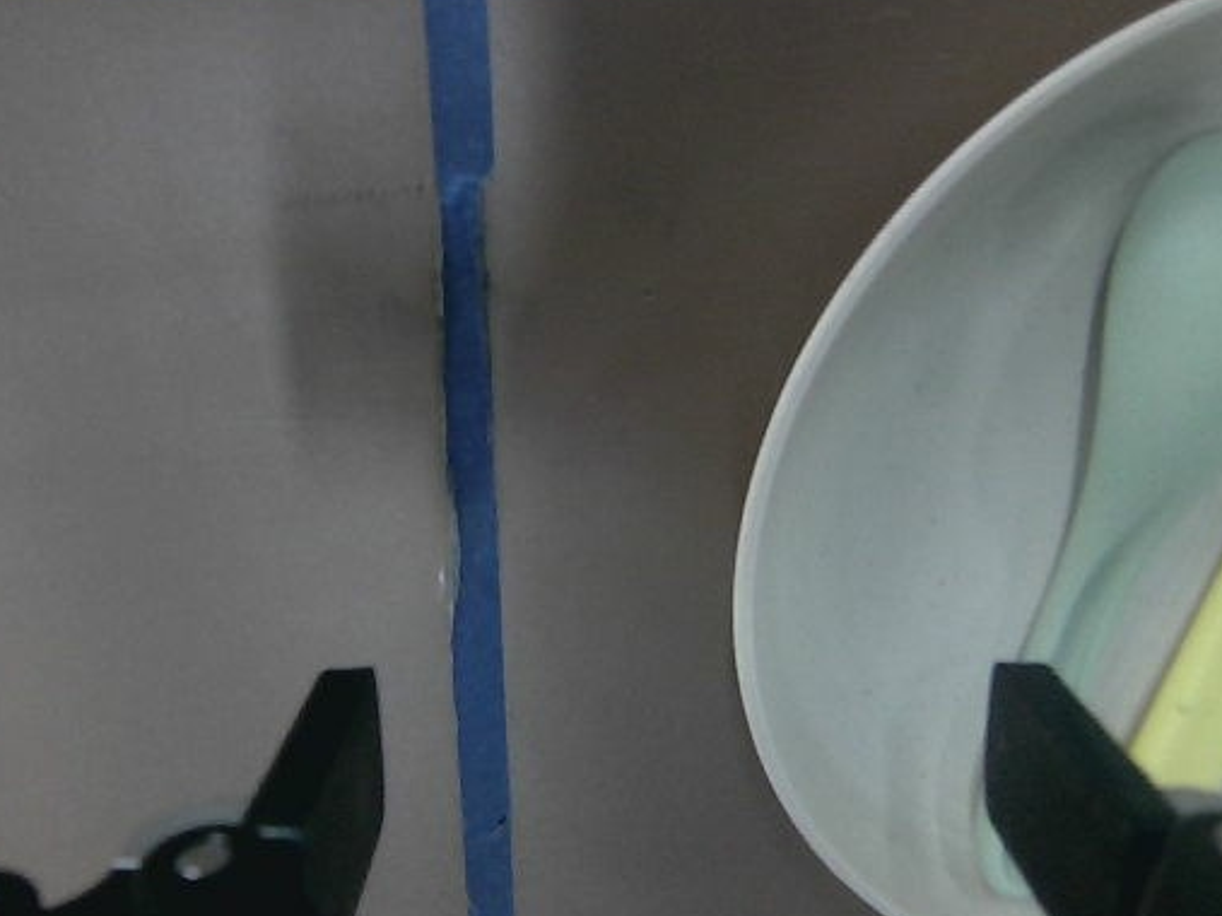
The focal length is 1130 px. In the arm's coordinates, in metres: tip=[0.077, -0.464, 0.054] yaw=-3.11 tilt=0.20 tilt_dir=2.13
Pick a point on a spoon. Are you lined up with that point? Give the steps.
Spoon: pixel (1206, 297)
Where the gripper would land: (639, 522)
Offset right in the picture ≈ 0.099 m
Offset up in the picture ≈ 0.041 m
Picture right, in the arm's axes = (cos(yaw), sin(yaw)) = (cos(-3.11), sin(-3.11)) = (-1.000, -0.032)
Picture up, in the arm's axes = (-sin(yaw), cos(yaw)) = (0.032, -1.000)
Move = offset right × picture right + offset up × picture up = 0.099 × (-1.000, -0.032) + 0.041 × (0.032, -1.000) = (-0.098, -0.044) m
Target = tip + move = (0.077, -0.464) + (-0.098, -0.044) = (-0.021, -0.508) m
Distance to move = √((-0.098)² + (-0.044)²) = 0.107 m
Lined up (within 0.02 m)? 0.107 ≥ 0.02, so no
